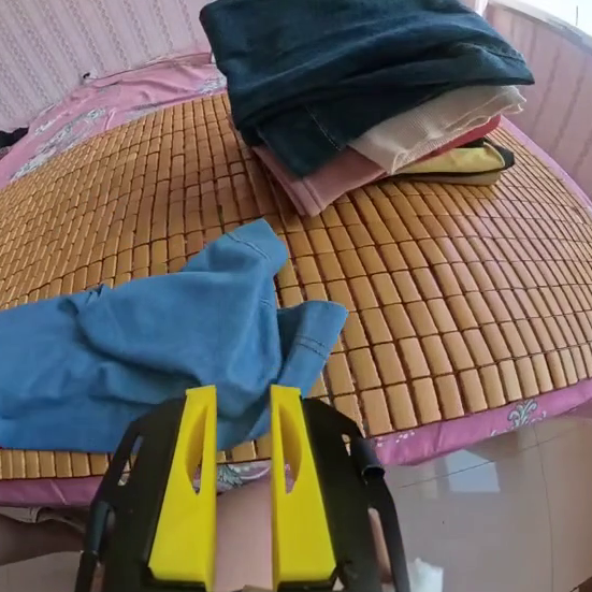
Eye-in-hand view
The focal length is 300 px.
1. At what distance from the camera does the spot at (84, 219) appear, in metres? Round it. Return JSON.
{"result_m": 0.42}
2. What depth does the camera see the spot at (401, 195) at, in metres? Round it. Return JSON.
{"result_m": 0.39}
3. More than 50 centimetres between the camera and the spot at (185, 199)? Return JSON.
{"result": false}
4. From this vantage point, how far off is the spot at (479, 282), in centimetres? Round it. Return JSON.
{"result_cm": 31}
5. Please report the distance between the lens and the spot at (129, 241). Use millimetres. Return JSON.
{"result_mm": 363}
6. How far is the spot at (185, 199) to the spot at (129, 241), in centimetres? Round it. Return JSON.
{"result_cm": 10}
